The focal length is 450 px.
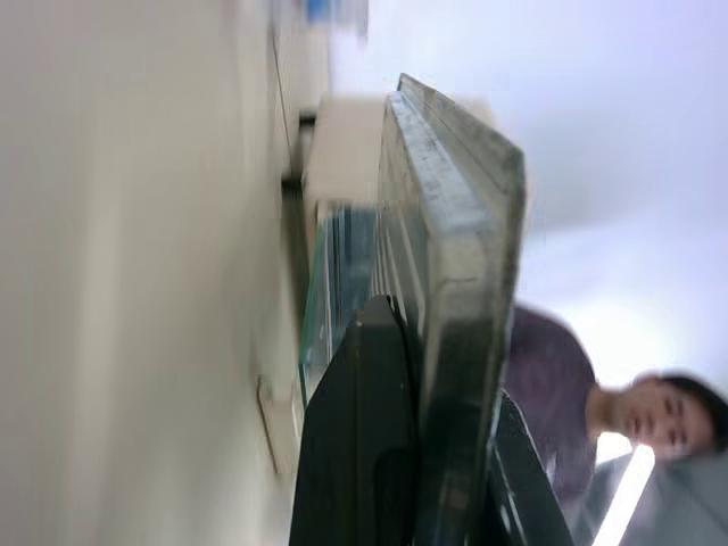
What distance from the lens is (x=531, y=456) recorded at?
64 mm

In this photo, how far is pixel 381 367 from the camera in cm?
6.6

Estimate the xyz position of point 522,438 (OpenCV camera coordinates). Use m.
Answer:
(0.023, 0.024, 0.065)

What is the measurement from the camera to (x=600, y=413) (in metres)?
0.995

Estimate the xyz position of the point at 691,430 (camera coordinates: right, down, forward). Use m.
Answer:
(0.671, 0.321, 0.909)

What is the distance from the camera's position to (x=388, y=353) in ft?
0.225

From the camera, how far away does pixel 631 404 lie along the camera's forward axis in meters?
0.958

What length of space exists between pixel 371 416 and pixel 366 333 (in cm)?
1.5

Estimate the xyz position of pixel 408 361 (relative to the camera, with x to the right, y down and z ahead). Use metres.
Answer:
(0.007, 0.013, 0.069)

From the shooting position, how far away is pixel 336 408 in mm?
64

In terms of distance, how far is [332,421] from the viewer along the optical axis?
0.205ft

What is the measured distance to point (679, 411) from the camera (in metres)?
0.916

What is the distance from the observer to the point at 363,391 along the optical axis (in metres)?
0.064
